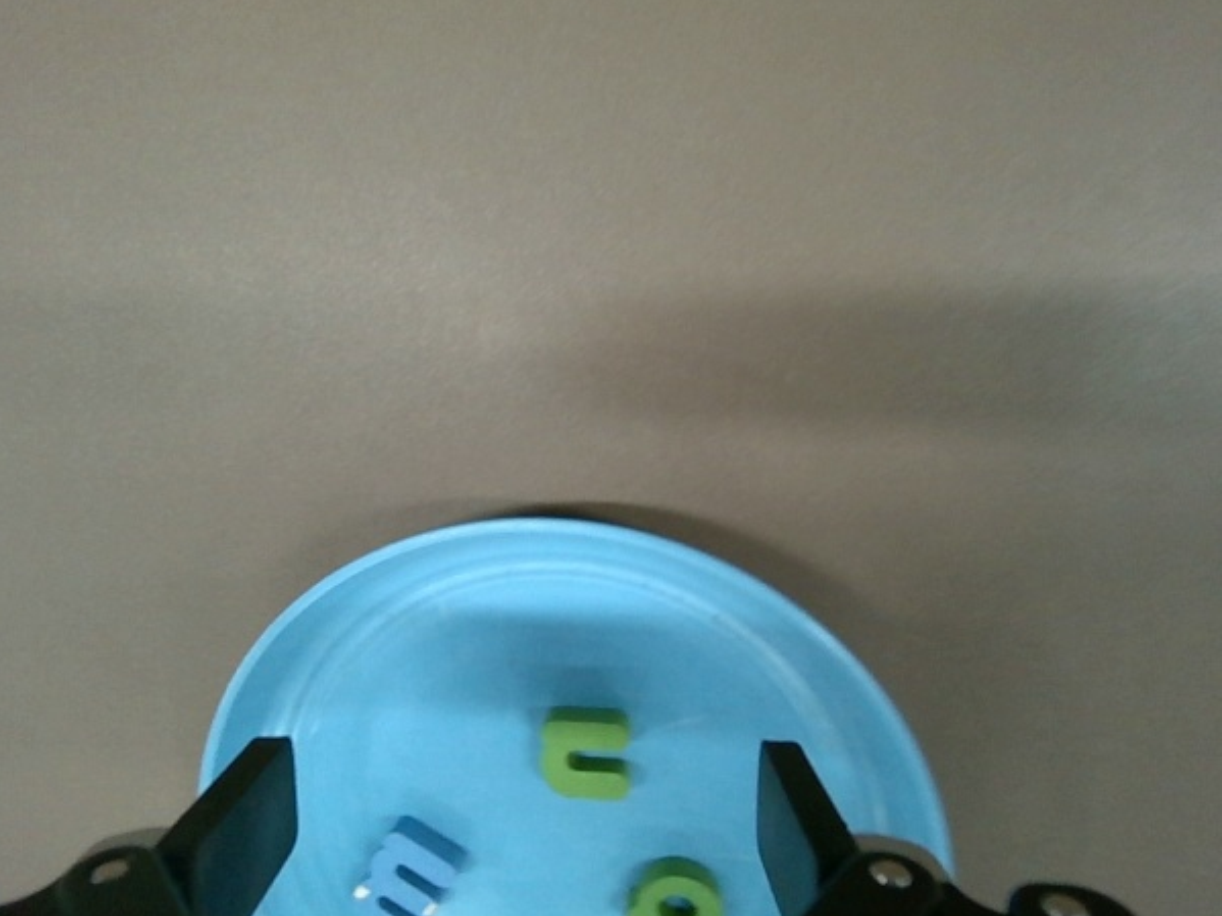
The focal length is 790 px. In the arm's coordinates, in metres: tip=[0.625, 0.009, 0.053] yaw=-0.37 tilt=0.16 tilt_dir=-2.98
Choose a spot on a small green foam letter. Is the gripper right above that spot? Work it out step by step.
Small green foam letter: pixel (576, 733)
Going straight down, the gripper lands at: (564, 681)
Offset right in the picture ≈ 0.003 m
Offset up in the picture ≈ -0.012 m
Picture right, in the arm's axes = (cos(yaw), sin(yaw)) = (cos(-0.37), sin(-0.37)) = (0.932, -0.362)
Picture up, in the arm's axes = (-sin(yaw), cos(yaw)) = (0.362, 0.932)
Move = offset right × picture right + offset up × picture up = 0.003 × (0.932, -0.362) + (-0.012) × (0.362, 0.932) = (-0.002, -0.012) m
New position = tip + move = (0.625, 0.009) + (-0.002, -0.012) = (0.623, -0.003) m
Distance to move = √((-0.002)² + (-0.012)²) = 0.012 m
Lined up (within 0.02 m)? 0.012 < 0.02, so yes
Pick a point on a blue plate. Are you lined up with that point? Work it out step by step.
Blue plate: pixel (413, 676)
Going straight down, the gripper lands at: (564, 681)
Offset right in the picture ≈ -0.044 m
Offset up in the picture ≈ -0.001 m
Picture right, in the arm's axes = (cos(yaw), sin(yaw)) = (cos(-0.37), sin(-0.37)) = (0.932, -0.362)
Picture up, in the arm's axes = (-sin(yaw), cos(yaw)) = (0.362, 0.932)
Move = offset right × picture right + offset up × picture up = -0.044 × (0.932, -0.362) + (-0.001) × (0.362, 0.932) = (-0.041, 0.015) m
New position = tip + move = (0.625, 0.009) + (-0.041, 0.015) = (0.584, 0.024) m
Distance to move = √((-0.041)² + 0.015²) = 0.044 m
Lined up (within 0.02 m)? 0.044 ≥ 0.02, so no
